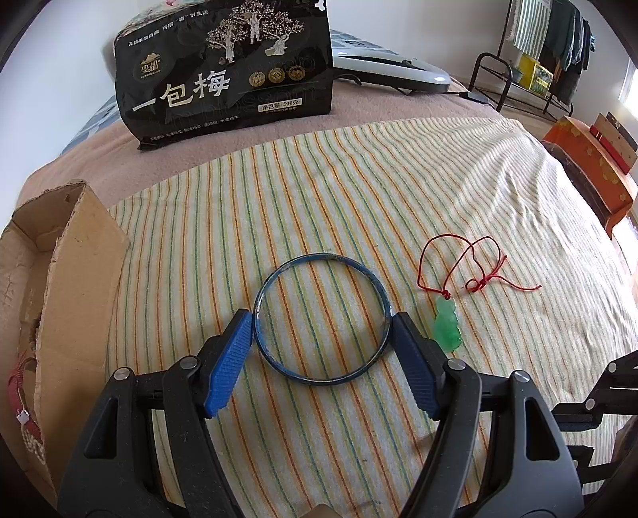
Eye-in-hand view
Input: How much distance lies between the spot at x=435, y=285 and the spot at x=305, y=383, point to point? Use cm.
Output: 8.9 cm
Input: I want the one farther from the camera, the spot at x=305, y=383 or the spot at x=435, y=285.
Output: the spot at x=435, y=285
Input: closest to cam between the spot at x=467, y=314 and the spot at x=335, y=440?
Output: the spot at x=335, y=440
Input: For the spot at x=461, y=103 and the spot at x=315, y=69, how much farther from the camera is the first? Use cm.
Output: 9.9 cm
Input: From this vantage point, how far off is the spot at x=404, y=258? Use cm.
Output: 14.0 cm
